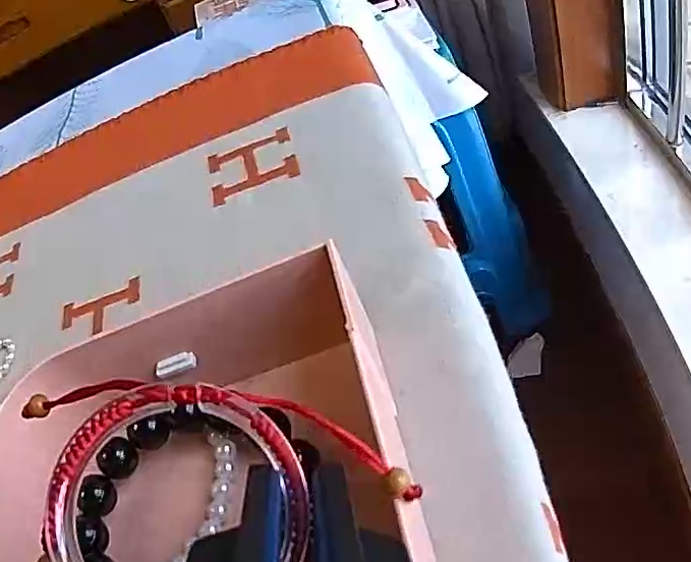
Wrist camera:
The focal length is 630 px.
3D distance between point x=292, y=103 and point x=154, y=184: 8.9 centimetres.
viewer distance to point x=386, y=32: 49.8 centimetres.
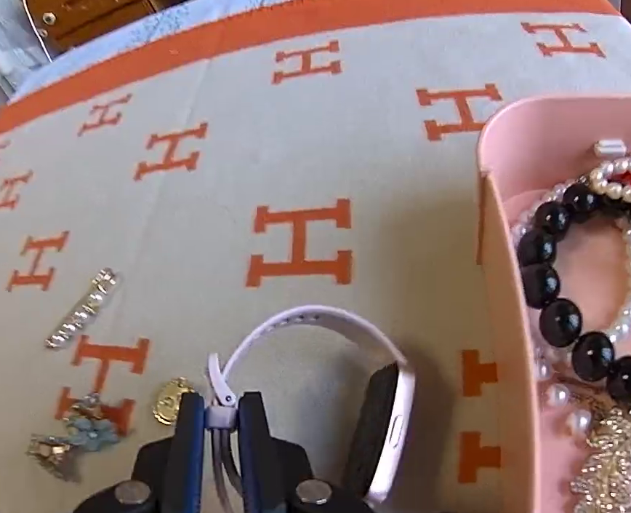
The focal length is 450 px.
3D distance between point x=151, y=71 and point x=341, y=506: 37.3 centimetres.
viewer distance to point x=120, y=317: 19.7 centimetres.
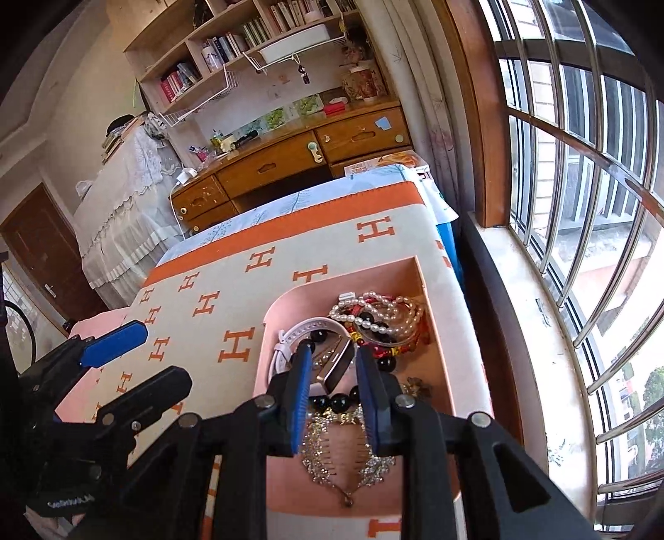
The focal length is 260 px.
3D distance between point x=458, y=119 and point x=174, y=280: 92.8 centimetres.
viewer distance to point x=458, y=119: 62.2 centimetres.
